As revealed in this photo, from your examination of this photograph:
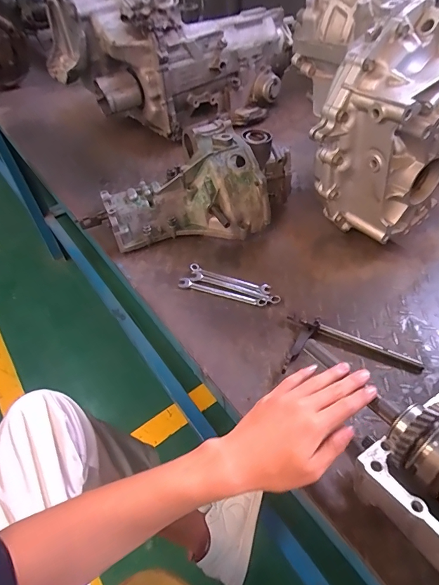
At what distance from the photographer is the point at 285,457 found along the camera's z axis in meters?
0.351

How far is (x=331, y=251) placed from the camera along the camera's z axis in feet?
2.333

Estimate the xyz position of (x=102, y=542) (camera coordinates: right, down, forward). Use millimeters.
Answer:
(-107, 229, 337)

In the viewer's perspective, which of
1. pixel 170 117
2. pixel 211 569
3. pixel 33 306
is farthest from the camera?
pixel 33 306

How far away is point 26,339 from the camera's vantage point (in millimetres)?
1578

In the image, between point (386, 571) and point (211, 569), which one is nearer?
point (386, 571)

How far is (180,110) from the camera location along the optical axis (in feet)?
3.290

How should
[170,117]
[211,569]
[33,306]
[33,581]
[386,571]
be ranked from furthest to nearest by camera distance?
[33,306]
[170,117]
[211,569]
[386,571]
[33,581]

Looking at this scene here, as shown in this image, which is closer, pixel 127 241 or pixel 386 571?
pixel 386 571

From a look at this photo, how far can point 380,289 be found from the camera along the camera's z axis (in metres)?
0.635

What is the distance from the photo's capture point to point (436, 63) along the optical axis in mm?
515

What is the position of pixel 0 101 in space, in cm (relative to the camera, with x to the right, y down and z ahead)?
(-85.1, -74.0, 142.7)

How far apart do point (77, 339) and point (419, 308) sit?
1374 mm

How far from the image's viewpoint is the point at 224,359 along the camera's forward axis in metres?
0.553

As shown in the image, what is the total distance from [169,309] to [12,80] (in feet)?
4.463

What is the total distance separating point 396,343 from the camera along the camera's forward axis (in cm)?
56.0

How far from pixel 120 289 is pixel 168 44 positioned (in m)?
1.011

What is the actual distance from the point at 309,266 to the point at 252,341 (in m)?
0.204

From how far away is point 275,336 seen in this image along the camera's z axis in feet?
1.897

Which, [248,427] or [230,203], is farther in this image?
[230,203]

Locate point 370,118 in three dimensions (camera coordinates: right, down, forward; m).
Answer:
(0.212, -0.245, 0.518)

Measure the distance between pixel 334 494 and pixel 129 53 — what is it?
99.6 centimetres

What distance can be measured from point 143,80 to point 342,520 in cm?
97.0
